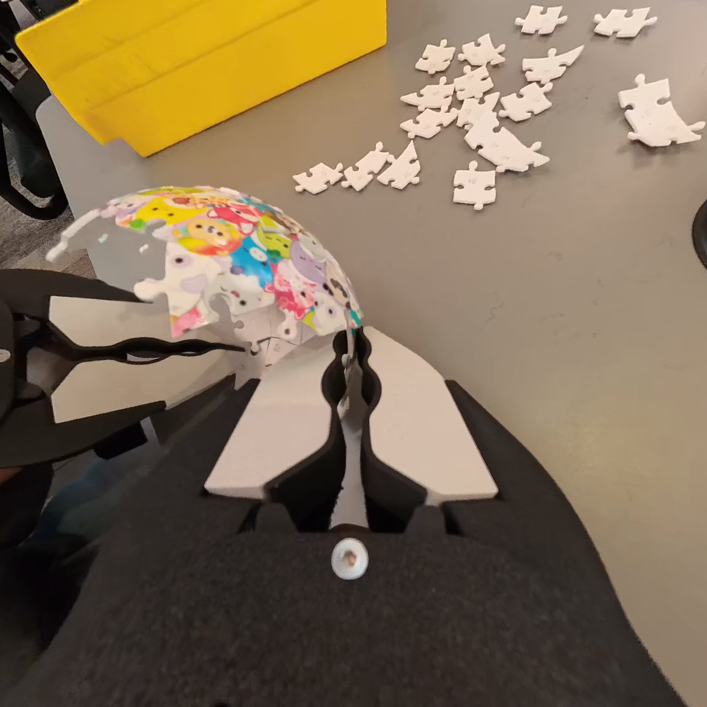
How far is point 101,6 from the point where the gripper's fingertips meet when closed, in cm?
29.3

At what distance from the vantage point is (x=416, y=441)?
0.244 feet

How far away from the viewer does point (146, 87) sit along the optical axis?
25.1cm

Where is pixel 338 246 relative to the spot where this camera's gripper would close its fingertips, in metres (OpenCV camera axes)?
(-0.010, -0.069, 0.076)

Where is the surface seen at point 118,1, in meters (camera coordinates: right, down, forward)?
(-0.162, -0.243, 0.204)

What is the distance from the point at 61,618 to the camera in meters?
0.20

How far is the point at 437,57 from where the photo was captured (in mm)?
256

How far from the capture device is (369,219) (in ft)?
0.73

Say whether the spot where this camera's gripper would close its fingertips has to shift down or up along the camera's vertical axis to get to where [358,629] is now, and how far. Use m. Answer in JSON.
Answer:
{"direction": "down", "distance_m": 0.049}

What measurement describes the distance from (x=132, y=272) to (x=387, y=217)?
225 millimetres

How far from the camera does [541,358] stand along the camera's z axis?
0.17 metres

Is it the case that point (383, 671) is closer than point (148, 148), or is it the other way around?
point (383, 671)

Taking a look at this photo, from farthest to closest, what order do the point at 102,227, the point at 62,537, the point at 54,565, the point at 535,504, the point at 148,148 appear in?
the point at 148,148 → the point at 62,537 → the point at 54,565 → the point at 102,227 → the point at 535,504

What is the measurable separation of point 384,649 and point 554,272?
20.3cm

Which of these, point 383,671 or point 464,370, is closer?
point 383,671

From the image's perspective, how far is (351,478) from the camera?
167 millimetres

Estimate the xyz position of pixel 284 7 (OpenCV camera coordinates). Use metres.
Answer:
(-0.055, -0.272, 0.233)

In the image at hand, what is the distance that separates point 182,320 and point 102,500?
1.066 ft

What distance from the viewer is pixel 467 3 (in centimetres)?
27.4

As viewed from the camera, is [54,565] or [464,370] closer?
[464,370]

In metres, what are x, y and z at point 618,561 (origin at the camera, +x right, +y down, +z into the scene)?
(0.118, 0.092, 0.132)

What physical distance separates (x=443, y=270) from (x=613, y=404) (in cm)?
11.7

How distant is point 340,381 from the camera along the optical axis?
106mm

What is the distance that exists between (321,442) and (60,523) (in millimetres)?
366

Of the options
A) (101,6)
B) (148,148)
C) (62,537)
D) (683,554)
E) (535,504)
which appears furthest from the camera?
(148,148)

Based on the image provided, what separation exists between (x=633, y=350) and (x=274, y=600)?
20.0 cm

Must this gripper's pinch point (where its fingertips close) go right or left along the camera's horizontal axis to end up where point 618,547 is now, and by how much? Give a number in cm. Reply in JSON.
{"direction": "right", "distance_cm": 12.0}
